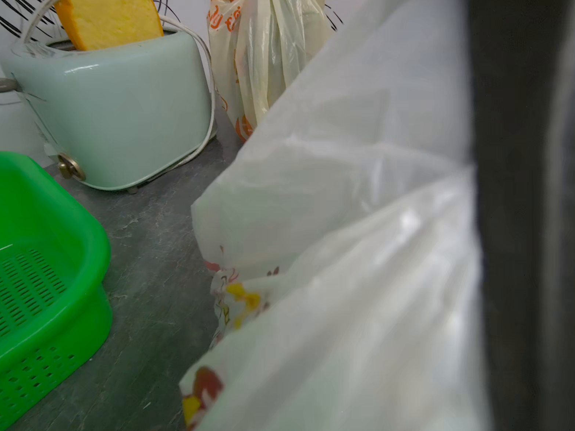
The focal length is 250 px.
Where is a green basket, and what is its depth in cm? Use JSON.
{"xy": [24, 207], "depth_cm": 28.2}
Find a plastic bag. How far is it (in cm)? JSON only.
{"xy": [327, 346], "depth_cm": 6.9}
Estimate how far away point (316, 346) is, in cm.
7.0
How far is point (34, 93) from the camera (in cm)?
26.7
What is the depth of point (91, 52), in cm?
28.2
